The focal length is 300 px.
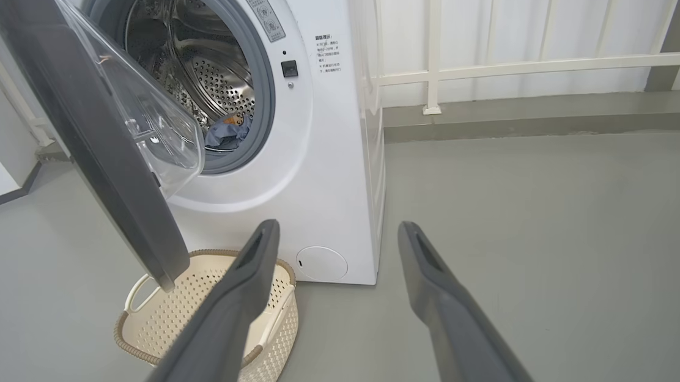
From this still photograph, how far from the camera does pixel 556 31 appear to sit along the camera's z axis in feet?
3.37

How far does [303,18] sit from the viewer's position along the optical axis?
0.36 metres

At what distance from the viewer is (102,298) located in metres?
0.70

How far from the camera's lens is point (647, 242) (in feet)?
2.05

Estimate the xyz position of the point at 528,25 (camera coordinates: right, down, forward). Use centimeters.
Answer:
(66.4, -58.0, 102.8)

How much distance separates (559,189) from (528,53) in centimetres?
56.2

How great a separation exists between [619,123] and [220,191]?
1326mm

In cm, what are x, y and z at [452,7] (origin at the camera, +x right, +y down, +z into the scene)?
(39.7, -64.7, 102.5)

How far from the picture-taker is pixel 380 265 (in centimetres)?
67.6

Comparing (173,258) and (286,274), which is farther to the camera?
(286,274)

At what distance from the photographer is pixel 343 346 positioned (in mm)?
530

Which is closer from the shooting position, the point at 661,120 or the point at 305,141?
the point at 305,141

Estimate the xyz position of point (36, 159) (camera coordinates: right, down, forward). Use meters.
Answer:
(-1.524, -0.154, 1.382)

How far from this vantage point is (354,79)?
0.39 meters

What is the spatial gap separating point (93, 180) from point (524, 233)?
2.589ft

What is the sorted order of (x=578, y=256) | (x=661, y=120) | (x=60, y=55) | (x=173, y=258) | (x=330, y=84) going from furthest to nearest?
(x=661, y=120) → (x=578, y=256) → (x=330, y=84) → (x=173, y=258) → (x=60, y=55)

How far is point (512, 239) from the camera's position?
0.69 metres

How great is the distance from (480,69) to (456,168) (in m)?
0.42

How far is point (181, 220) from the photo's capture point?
598 mm

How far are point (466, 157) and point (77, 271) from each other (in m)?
1.25

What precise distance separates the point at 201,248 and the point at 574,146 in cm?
120.0

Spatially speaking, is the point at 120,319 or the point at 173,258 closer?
the point at 173,258

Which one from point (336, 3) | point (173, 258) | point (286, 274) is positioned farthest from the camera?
point (286, 274)
